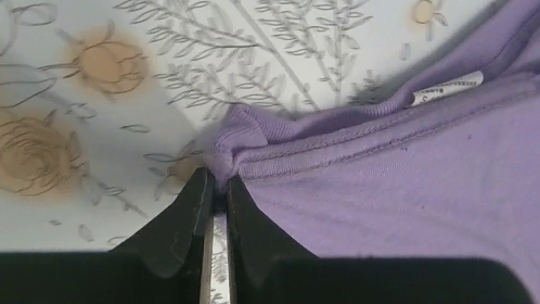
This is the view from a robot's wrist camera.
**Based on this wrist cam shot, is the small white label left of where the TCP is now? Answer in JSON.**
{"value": false}

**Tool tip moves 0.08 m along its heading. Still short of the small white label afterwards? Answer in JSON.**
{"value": false}

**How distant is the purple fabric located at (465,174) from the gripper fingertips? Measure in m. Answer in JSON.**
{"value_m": 0.106}

